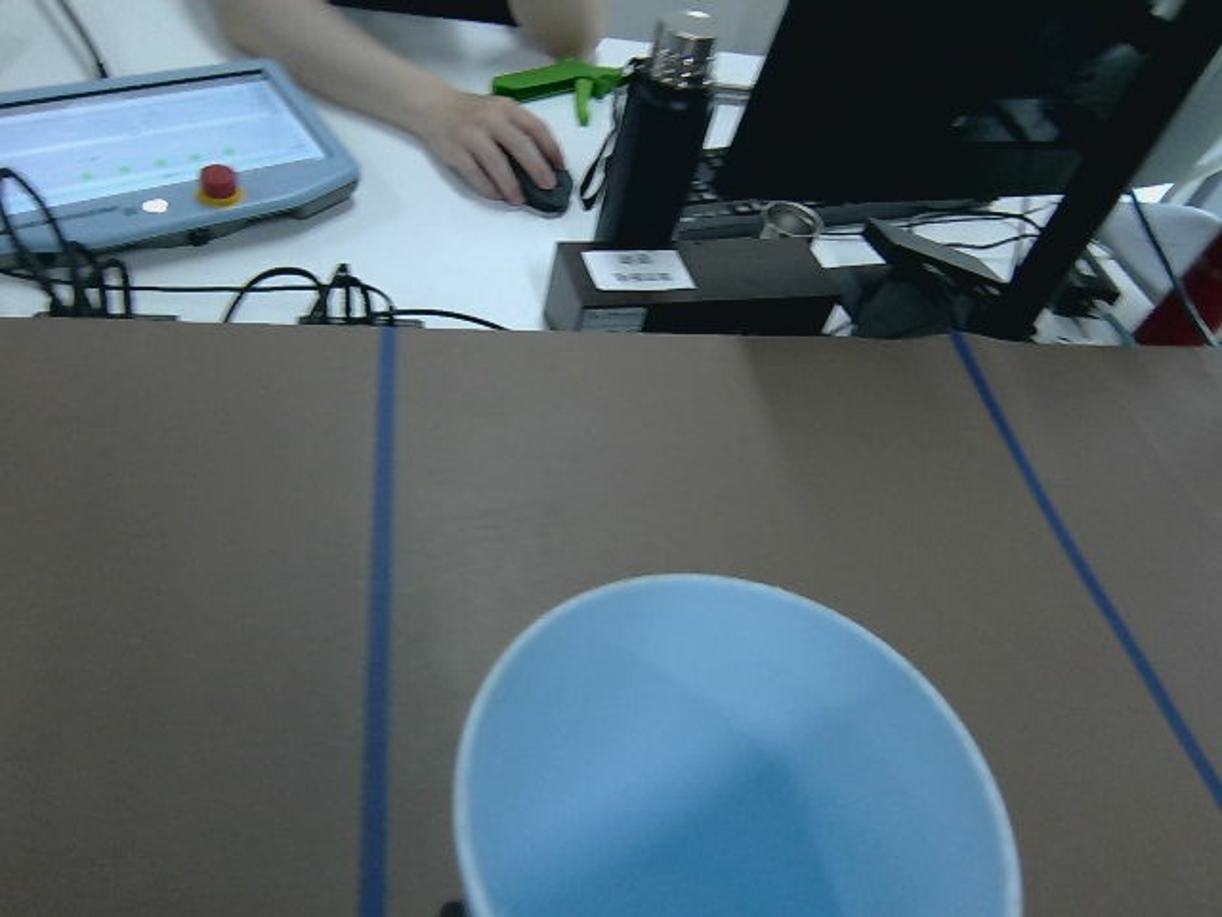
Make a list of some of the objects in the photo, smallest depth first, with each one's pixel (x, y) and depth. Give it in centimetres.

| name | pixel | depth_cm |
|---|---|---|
| black computer monitor | [856, 100] | 60.0 |
| black thermos bottle | [659, 140] | 65.6 |
| black box | [745, 285] | 68.9 |
| green plastic clamp | [587, 81] | 93.3 |

